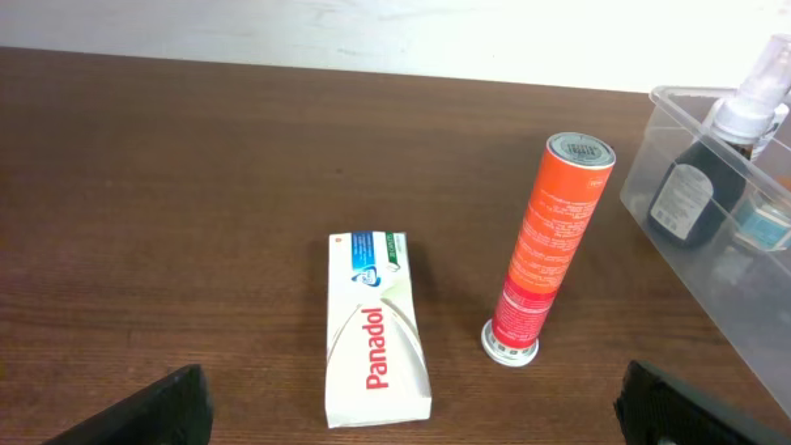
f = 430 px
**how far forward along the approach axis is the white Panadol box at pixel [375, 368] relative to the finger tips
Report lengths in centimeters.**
I'd say 9.0 cm.

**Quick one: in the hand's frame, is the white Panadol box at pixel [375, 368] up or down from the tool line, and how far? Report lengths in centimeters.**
It's 7.9 cm down.

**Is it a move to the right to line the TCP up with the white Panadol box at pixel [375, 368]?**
No.

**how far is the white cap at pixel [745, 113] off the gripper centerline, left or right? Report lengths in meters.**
Best guess: 0.214 m right.

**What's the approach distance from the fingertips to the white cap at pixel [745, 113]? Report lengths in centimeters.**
About 21.3 cm, forward only.

